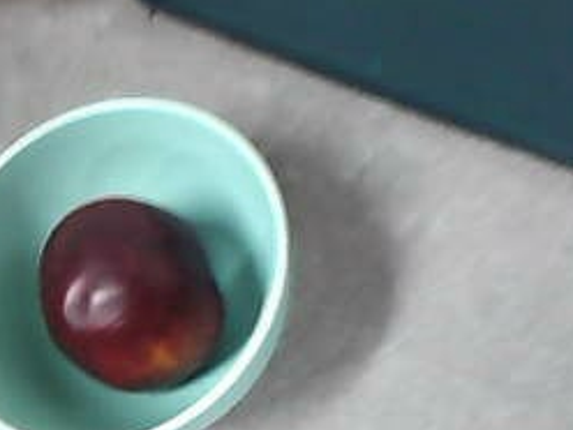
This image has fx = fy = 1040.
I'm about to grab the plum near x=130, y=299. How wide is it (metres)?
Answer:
0.055
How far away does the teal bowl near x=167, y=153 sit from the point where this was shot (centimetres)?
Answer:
35.7
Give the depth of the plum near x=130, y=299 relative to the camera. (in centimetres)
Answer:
31.9
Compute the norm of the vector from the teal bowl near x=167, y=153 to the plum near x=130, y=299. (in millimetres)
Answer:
63
